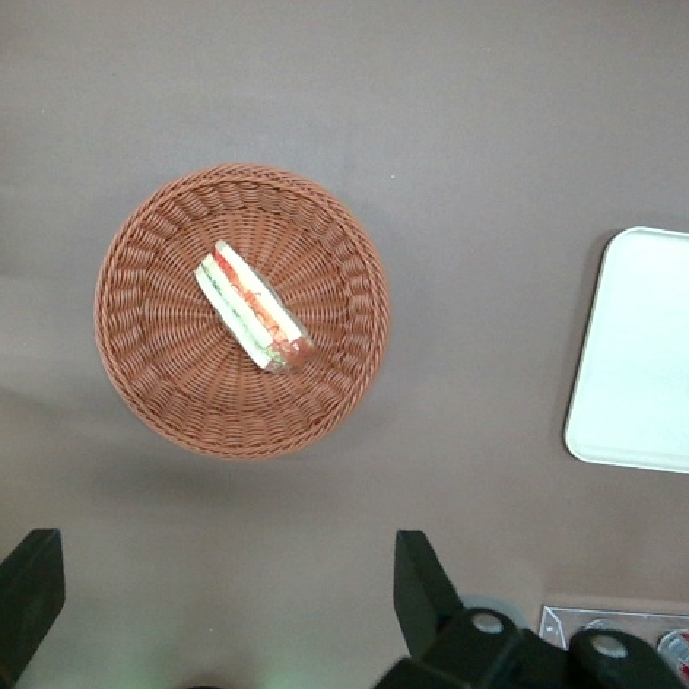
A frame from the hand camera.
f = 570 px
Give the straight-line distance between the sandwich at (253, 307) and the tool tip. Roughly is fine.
0.36 m
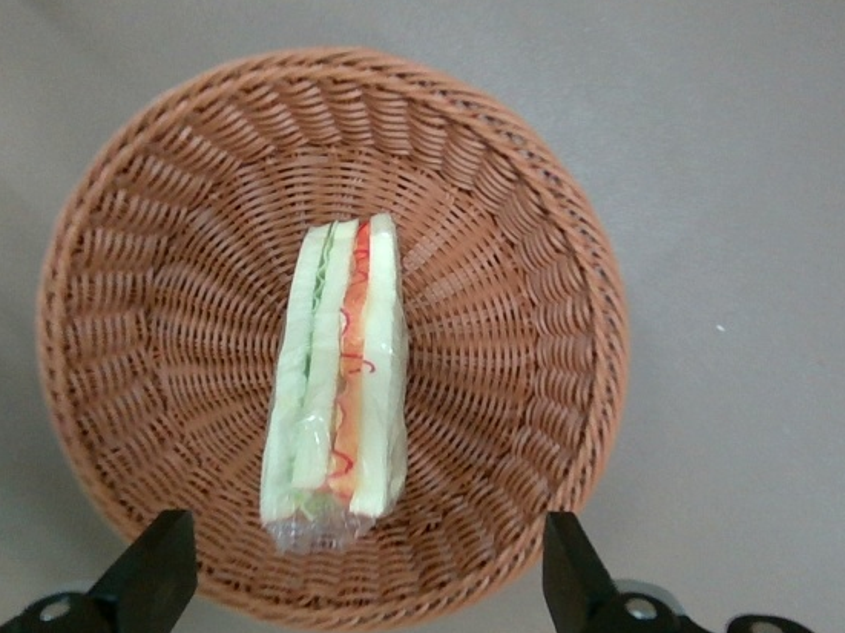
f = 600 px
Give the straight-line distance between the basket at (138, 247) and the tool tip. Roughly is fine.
0.22 m
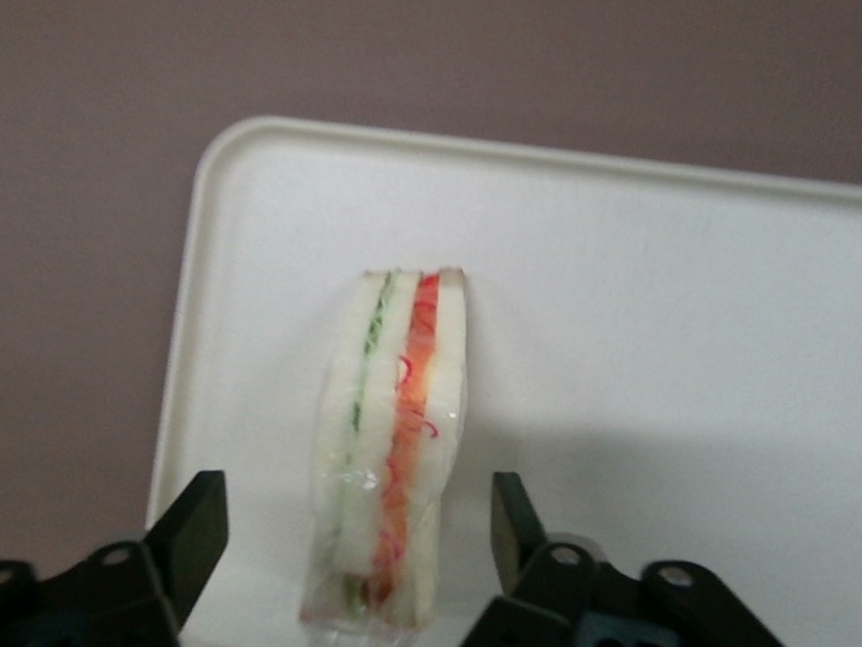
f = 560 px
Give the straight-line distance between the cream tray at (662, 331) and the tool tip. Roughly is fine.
0.16 m
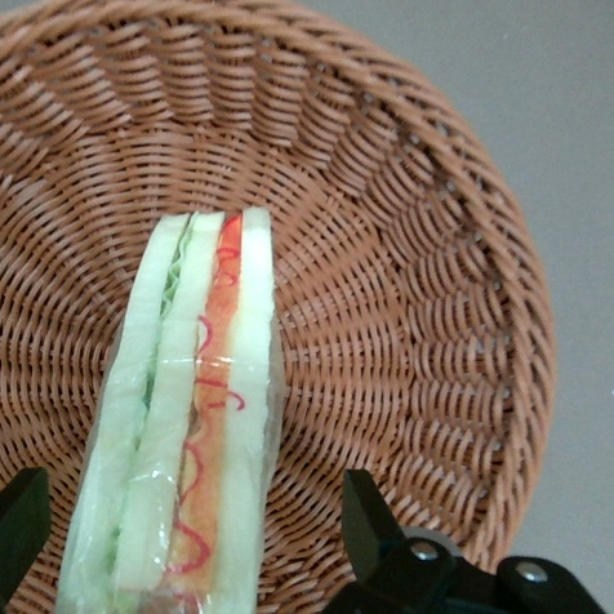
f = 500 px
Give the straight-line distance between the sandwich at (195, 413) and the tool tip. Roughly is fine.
0.03 m
